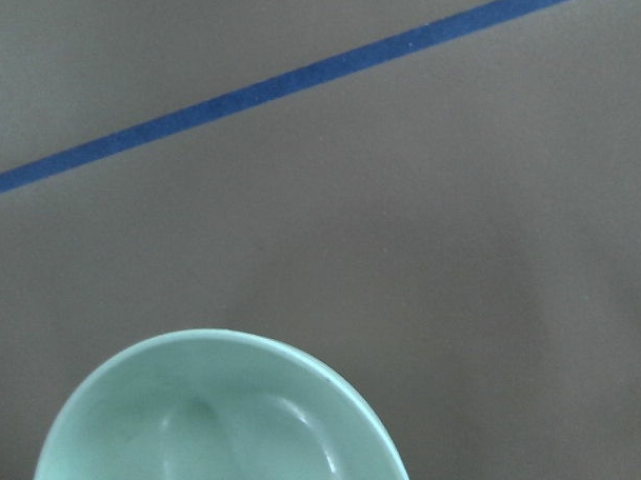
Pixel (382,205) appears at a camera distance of 203 mm.
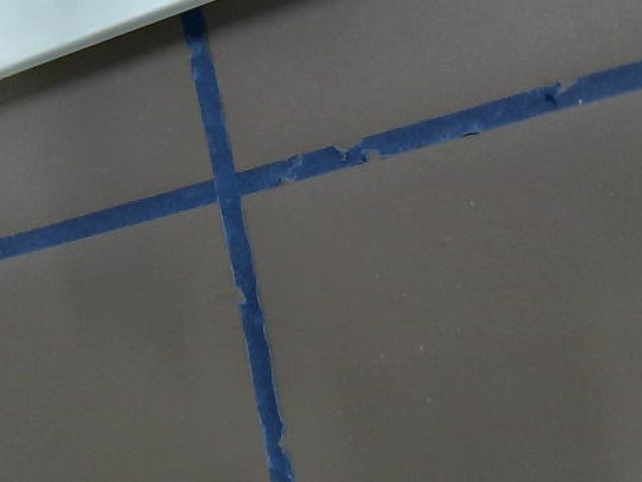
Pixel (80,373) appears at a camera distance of 275 mm.
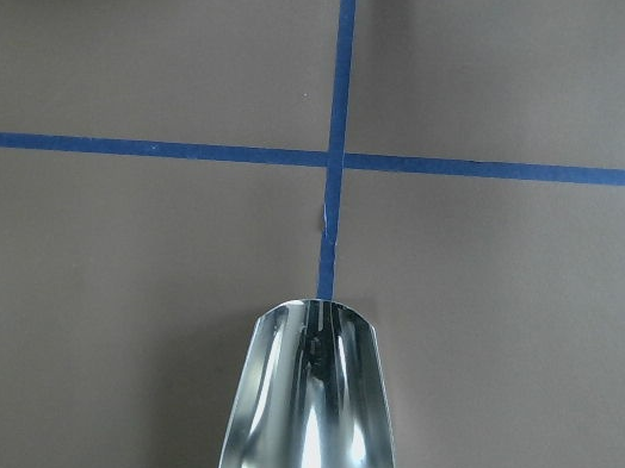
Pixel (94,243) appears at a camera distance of 361 mm.
